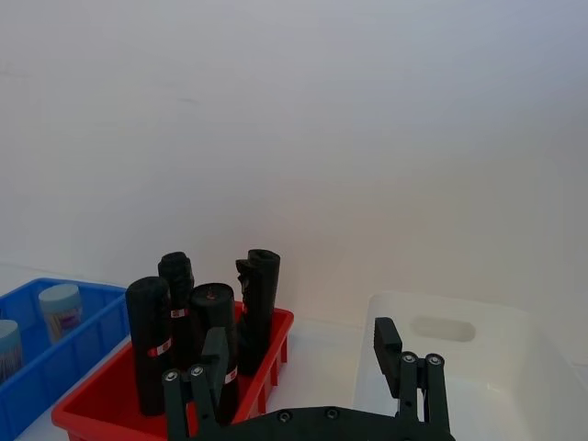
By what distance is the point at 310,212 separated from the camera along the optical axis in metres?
0.556

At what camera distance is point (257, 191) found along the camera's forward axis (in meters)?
0.571

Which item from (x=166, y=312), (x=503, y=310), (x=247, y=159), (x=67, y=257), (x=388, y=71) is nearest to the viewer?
(x=166, y=312)

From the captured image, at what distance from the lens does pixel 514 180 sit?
460mm

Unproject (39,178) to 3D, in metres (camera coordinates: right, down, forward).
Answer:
(-0.484, -0.081, 0.684)

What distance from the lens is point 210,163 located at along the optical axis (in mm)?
580

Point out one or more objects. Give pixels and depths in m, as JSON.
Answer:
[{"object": "white box", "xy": [514, 322], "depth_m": 0.423}]

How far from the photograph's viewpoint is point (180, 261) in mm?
446

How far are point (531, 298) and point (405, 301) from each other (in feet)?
0.621

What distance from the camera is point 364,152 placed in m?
0.506

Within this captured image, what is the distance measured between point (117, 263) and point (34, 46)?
39.8 centimetres

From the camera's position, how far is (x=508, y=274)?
0.496 meters

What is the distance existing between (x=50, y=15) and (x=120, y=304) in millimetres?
476

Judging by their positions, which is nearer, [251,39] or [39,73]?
[251,39]

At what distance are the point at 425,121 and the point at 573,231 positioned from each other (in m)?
0.235

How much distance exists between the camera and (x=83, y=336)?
0.461 meters

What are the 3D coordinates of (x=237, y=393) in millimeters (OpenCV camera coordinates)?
(-61, 191, 397)

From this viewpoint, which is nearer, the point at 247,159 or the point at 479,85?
the point at 479,85
